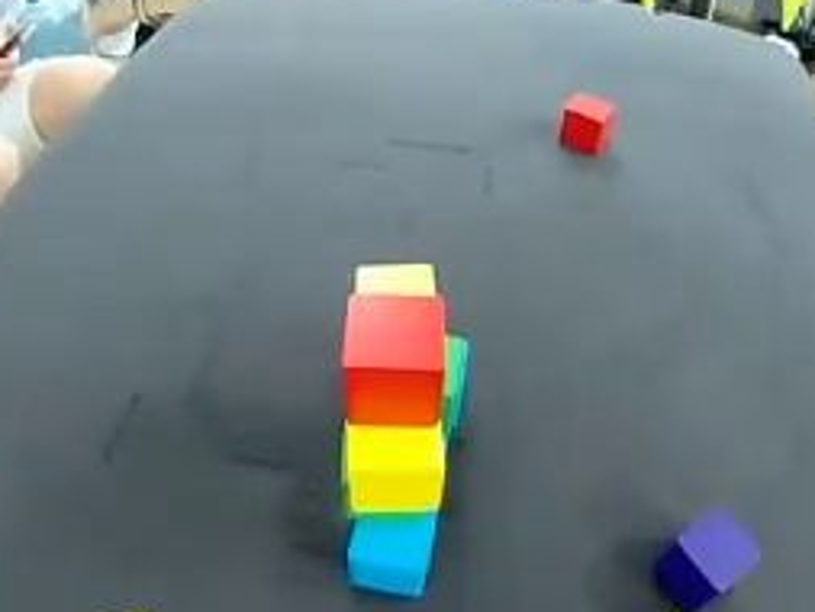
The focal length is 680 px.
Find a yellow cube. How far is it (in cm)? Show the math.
Pixel: (391, 462)
Endpoints: (346, 468), (442, 468)
Apparent size = 442 − 346 = 96 px
Actual size ≈ 3.1 cm
Distance = focal length × actual size / apparent size = 680 × 3.1 / 96 = 22.0 cm
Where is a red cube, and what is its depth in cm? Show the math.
Pixel: (391, 333)
Endpoints: (394, 294), (394, 423)
Apparent size = 423 − 294 = 129 px
Actual size ≈ 4.0 cm
Distance = focal length × actual size / apparent size = 680 × 4.0 / 129 = 21.1 cm
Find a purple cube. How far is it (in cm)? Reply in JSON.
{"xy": [713, 558], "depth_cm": 25.4}
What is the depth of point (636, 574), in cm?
28.2
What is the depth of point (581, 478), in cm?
31.1
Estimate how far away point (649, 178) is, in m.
0.458
